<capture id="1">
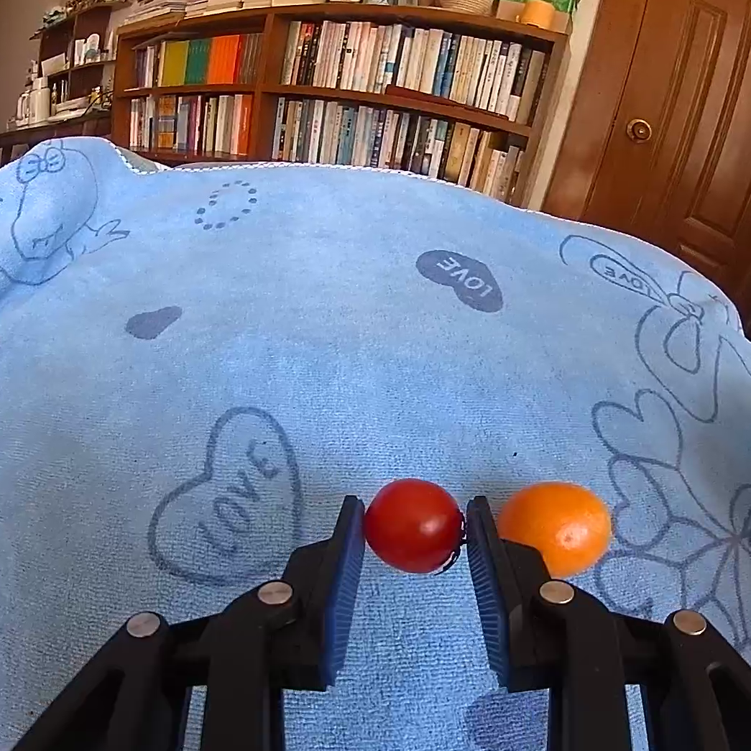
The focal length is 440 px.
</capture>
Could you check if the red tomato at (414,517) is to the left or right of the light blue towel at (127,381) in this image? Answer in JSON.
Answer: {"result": "right"}
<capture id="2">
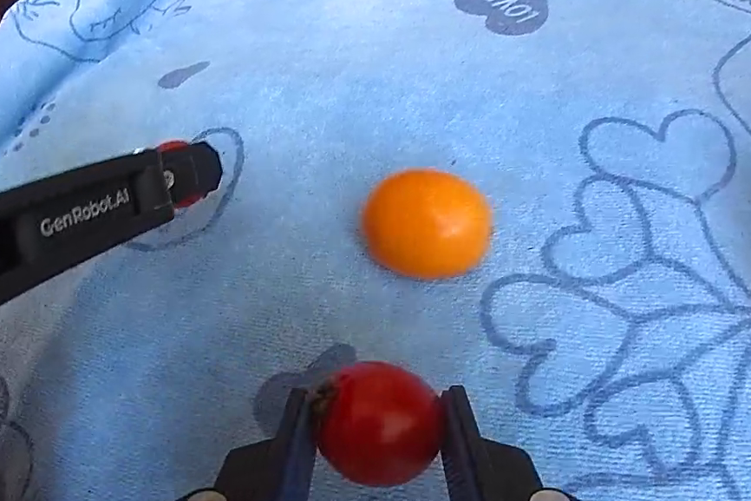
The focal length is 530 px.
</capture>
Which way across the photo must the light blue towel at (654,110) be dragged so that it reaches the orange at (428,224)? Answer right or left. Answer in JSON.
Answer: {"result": "left"}
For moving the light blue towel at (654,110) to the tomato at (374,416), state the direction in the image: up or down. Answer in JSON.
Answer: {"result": "down"}
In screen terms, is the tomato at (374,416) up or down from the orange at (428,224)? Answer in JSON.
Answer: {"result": "down"}
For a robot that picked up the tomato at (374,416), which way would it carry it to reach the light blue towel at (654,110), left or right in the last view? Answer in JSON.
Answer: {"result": "right"}
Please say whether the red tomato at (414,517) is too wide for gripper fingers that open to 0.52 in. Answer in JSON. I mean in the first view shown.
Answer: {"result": true}
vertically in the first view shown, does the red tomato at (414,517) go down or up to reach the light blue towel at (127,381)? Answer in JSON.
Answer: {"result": "up"}
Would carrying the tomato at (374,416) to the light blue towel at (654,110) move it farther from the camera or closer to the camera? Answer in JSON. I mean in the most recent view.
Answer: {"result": "farther"}
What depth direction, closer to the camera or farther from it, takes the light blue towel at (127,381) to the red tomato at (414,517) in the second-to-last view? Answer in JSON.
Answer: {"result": "closer"}
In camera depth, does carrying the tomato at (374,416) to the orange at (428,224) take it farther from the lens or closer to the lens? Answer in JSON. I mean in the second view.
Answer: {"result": "farther"}
